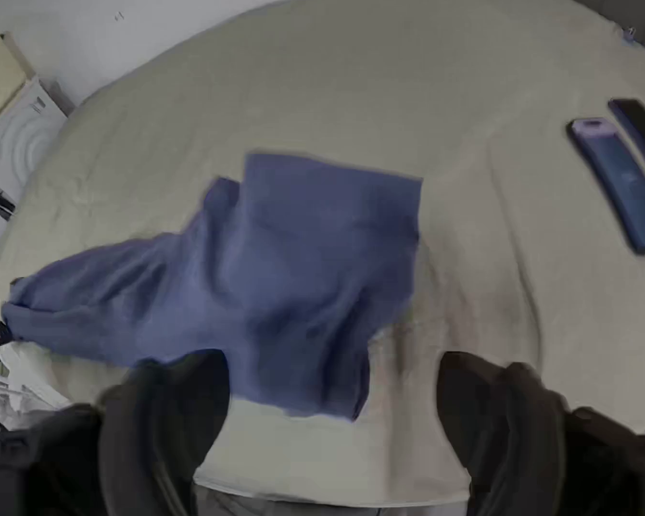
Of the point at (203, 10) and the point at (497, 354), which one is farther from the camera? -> The point at (203, 10).
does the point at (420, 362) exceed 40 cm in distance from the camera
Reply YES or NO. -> NO
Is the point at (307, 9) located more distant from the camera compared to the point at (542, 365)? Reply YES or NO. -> YES
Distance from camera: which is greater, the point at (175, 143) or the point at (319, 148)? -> the point at (175, 143)
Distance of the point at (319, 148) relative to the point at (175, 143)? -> ~22.5 cm
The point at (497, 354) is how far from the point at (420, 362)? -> Looks like 5.2 cm.
